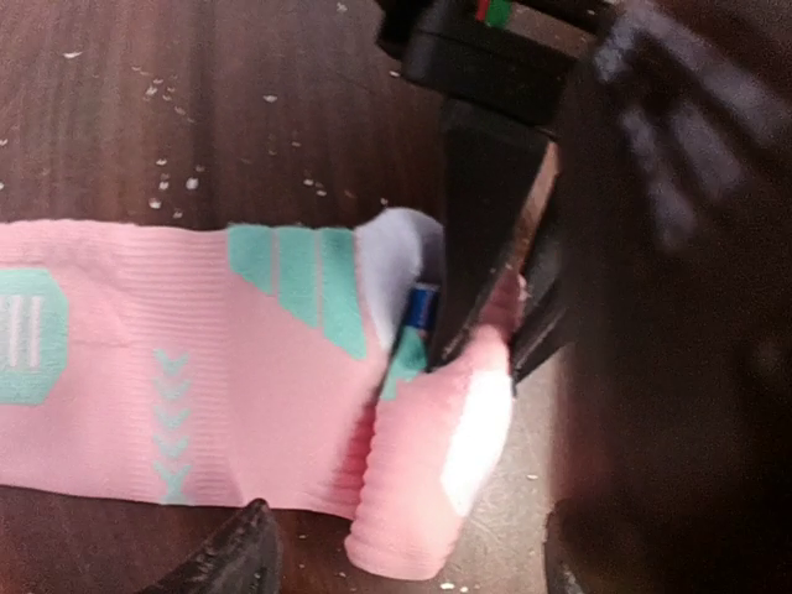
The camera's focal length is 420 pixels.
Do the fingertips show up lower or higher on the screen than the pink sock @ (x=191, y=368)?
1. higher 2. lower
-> 2
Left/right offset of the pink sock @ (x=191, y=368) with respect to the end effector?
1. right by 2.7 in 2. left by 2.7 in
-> 2
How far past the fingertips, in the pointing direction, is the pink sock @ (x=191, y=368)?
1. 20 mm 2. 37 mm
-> 2
